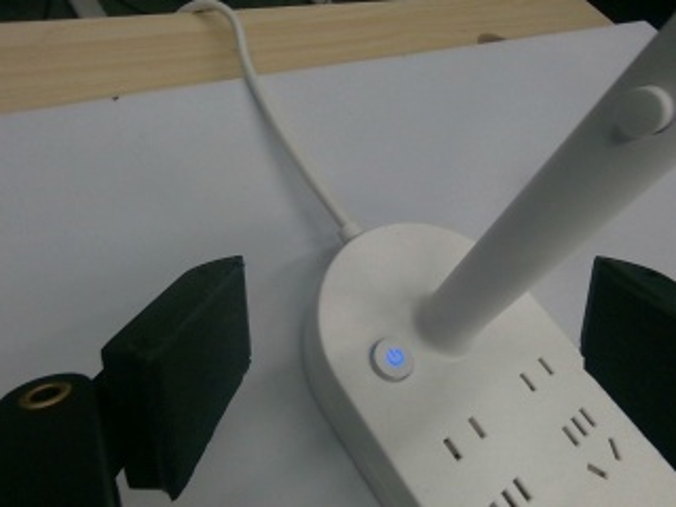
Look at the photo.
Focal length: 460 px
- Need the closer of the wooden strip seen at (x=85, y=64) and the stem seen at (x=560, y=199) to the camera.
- The stem sits closer.
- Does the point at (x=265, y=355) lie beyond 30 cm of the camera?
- no
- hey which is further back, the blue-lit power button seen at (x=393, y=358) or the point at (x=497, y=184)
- The point at (x=497, y=184), it's more distant.
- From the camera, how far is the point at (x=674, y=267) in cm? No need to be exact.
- Roughly 28 cm.
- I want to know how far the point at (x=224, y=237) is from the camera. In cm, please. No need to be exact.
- Estimated at 21 cm.
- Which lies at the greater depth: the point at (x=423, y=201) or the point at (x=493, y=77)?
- Looks like the point at (x=493, y=77).
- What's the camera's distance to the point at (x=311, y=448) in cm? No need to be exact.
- 17 cm, roughly.
